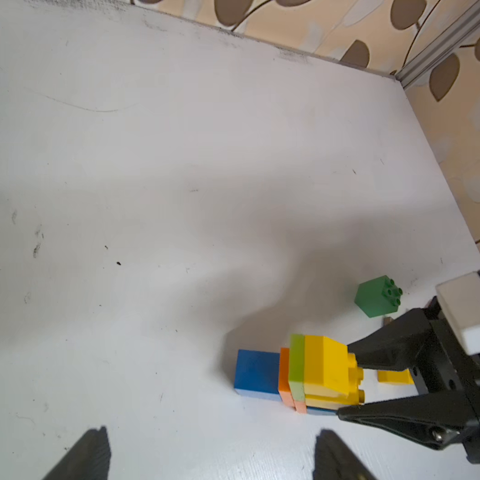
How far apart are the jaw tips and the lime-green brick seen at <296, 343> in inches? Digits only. 5.7
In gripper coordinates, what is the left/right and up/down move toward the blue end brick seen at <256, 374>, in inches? 1.5 right, 4.2 down
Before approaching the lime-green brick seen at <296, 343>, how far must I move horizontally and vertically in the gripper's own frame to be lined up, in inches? 2.4 right, 2.2 down
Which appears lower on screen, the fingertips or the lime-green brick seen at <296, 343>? the fingertips
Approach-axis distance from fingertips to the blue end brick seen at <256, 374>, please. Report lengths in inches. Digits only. 5.4
